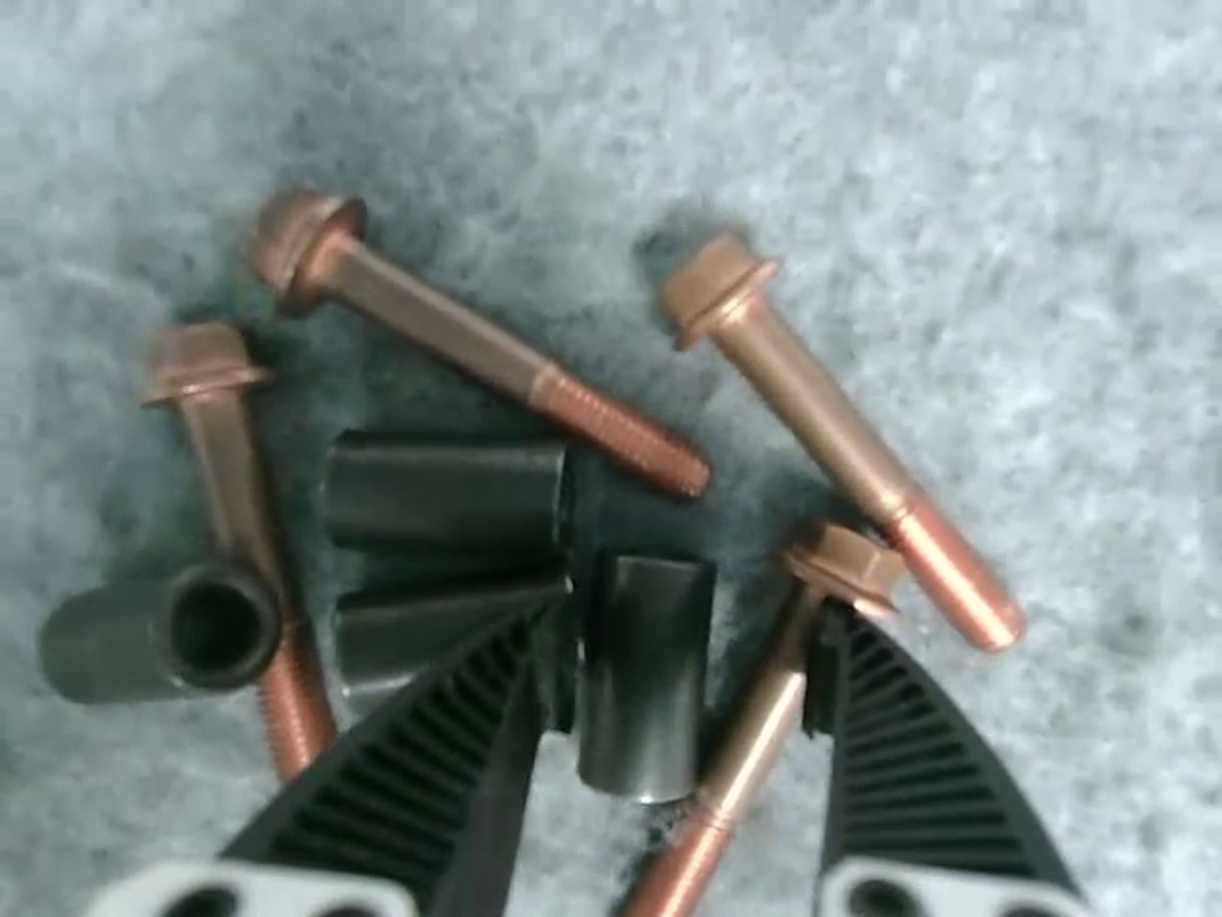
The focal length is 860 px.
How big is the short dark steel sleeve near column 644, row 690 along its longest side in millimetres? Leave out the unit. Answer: 34
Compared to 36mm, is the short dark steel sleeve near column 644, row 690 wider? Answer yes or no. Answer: No
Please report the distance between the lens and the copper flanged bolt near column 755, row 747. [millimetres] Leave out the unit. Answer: 127
